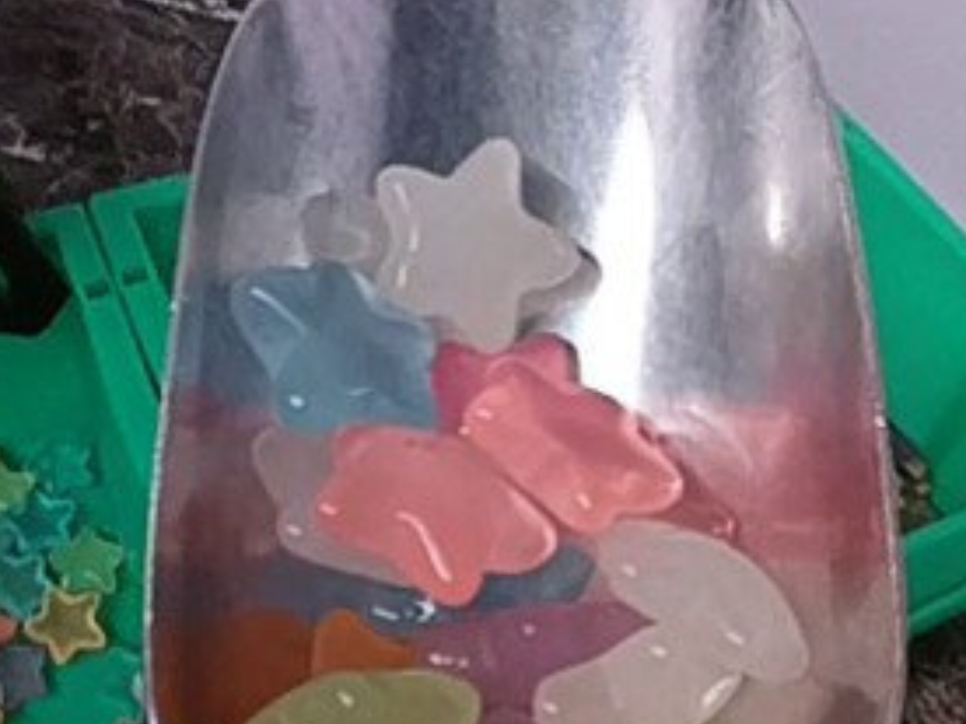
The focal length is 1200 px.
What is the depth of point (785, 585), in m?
0.104
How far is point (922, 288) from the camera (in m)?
0.363
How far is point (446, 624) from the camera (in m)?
0.101
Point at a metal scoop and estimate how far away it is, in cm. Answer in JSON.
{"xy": [617, 43], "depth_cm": 11.7}
